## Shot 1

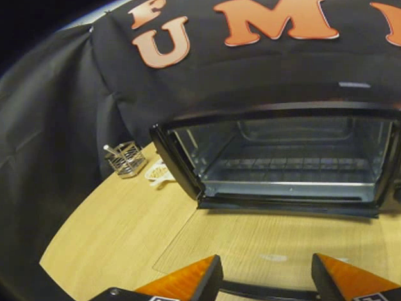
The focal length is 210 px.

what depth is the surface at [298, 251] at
The camera is 0.220 m from the surface at [298, 251].
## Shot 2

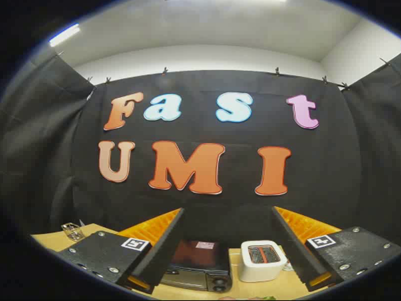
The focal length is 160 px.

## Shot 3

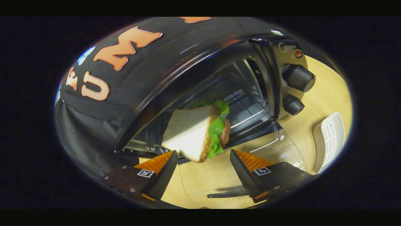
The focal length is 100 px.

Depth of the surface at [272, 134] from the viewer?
About 0.160 m.
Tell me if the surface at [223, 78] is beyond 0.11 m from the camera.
yes
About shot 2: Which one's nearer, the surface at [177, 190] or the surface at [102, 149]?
The surface at [177, 190] is nearer the lens.
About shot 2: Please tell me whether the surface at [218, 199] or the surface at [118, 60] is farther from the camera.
That would be the surface at [118, 60].
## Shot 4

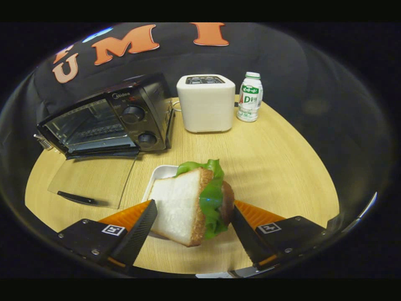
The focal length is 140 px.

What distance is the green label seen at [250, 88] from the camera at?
Roughly 0.288 m from the viewpoint.
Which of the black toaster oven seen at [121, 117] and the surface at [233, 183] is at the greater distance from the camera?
The surface at [233, 183], it's more distant.
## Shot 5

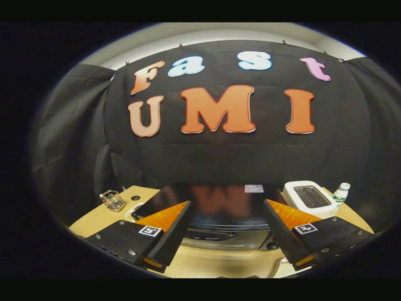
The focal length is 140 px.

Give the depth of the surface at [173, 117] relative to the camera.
It's roughly 0.656 m from the lens.
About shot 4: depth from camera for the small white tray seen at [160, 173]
Maybe 0.221 m.
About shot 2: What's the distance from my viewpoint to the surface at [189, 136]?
Close to 0.743 m.
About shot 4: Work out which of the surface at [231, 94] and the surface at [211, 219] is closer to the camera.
The surface at [211, 219] sits closer.
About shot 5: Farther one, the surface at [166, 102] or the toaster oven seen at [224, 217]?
The surface at [166, 102] sits farther back.
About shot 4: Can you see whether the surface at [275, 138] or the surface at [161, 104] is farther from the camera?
The surface at [275, 138] is the farther one.
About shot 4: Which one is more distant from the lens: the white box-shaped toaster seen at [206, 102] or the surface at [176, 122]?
The surface at [176, 122] is further.
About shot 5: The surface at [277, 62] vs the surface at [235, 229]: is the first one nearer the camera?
no
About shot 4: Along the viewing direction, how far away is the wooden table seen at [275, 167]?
Approximately 0.252 m.
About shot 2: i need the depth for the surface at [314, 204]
Roughly 0.585 m.
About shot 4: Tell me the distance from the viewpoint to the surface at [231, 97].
Roughly 0.254 m.
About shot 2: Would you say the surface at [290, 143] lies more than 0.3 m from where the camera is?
yes
